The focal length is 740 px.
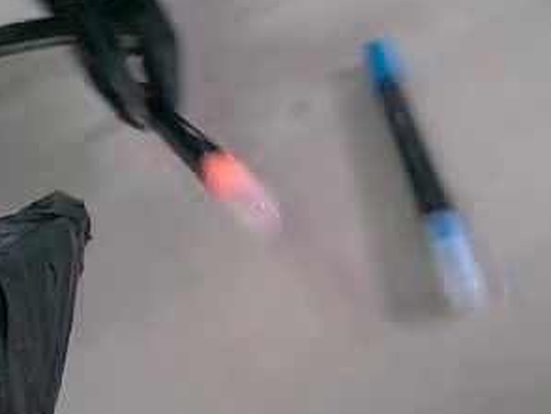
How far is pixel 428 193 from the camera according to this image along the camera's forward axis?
0.228 m

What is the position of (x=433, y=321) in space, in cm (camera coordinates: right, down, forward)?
(4.2, 3.0, 20.0)

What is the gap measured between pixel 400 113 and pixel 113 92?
4.30 inches

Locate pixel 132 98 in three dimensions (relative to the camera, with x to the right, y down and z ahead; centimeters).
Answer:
(-5.5, -4.2, 28.1)

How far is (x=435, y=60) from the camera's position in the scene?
290 millimetres

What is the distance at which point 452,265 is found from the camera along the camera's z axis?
0.209m

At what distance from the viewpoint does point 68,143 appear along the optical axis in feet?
1.089

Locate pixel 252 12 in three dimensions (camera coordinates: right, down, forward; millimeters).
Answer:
(-12, -98, 367)

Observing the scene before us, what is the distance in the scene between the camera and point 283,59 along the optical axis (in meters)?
0.329

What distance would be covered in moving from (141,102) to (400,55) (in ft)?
0.350

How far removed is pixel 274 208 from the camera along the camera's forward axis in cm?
25.4

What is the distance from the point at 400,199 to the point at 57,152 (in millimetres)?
167

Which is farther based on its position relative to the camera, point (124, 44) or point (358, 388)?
point (124, 44)

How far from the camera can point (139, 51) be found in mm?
290

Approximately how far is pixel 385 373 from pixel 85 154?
0.599ft

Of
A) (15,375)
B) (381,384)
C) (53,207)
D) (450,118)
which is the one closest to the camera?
(15,375)

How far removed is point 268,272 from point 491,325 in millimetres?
70

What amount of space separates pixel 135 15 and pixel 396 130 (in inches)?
4.58

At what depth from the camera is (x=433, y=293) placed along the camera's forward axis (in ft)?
0.680

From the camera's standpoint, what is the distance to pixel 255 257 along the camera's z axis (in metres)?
0.239

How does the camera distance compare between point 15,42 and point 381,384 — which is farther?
point 15,42

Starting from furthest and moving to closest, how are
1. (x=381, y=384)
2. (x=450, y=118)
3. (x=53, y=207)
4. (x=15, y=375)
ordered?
(x=450, y=118), (x=381, y=384), (x=53, y=207), (x=15, y=375)
